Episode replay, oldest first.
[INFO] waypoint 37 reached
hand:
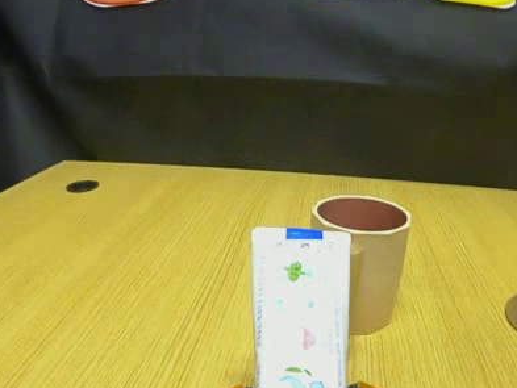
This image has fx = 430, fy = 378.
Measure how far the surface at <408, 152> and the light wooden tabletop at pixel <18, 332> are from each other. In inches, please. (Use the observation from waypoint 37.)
23.1 inches
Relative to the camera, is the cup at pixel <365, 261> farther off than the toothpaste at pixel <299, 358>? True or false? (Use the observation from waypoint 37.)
true
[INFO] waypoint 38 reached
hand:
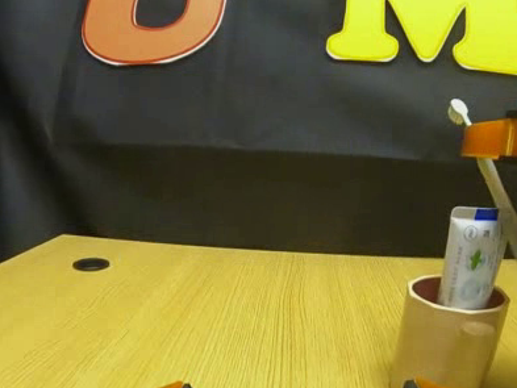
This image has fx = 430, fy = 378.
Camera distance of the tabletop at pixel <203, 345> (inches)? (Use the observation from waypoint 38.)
13.2 inches
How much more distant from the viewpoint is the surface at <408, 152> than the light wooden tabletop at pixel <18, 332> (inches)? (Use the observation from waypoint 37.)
13.7 inches
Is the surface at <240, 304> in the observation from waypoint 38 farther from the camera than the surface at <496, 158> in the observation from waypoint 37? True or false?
false
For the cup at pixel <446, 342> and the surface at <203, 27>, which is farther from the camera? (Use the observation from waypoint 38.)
the surface at <203, 27>
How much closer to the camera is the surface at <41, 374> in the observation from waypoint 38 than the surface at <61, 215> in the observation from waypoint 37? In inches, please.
9.9 inches
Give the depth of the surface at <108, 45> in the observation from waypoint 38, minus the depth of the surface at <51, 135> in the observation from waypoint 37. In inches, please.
-4.1 inches
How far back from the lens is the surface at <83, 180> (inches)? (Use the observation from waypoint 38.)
26.0 inches
